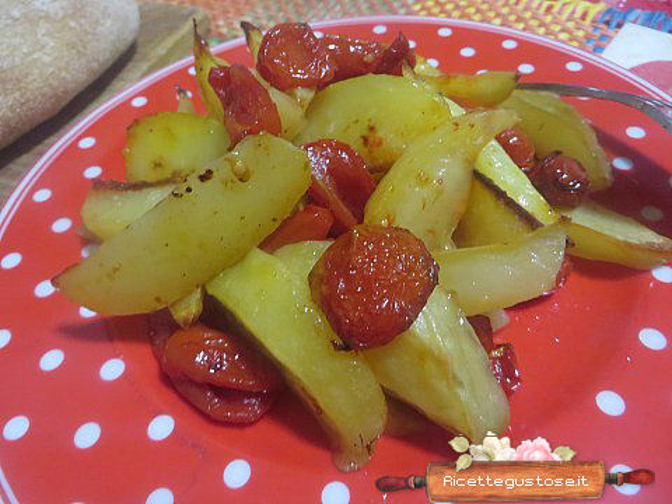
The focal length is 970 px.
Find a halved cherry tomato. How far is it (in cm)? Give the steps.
Location: (373, 283)
Endpoints: (329, 322), (420, 240)
Size in the image = √((420 − 329)² + (322 − 240)²) = 122 px
Real size ≈ 2.9 cm
Depth = focal length × real size / size in the image = 970 × 2.9 / 122 = 23.1 cm
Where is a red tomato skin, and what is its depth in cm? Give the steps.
Location: (244, 102)
Endpoints: (219, 67), (270, 133)
Size in the image = √((270 − 219)² + (133 − 67)²) = 83 px
Real size ≈ 2.3 cm
Depth = focal length × real size / size in the image = 970 × 2.3 / 83 = 26.9 cm
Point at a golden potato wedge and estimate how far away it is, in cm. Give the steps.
Location: (193, 230)
Endpoints: (79, 303), (305, 157)
Size in the image = √((305 − 79)² + (303 − 157)²) = 269 px
Real size ≈ 6.9 cm
Depth = focal length × real size / size in the image = 970 × 6.9 / 269 = 24.9 cm
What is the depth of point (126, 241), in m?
0.246
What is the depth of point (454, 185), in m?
0.261
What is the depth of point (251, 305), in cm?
24.1
